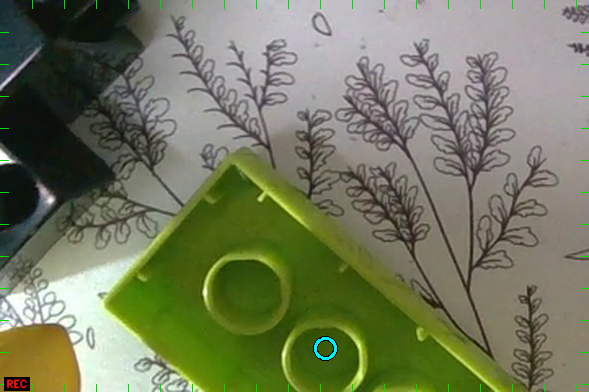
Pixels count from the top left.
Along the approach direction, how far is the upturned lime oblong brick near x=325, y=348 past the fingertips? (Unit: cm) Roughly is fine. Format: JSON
{"estimate_cm": 1}
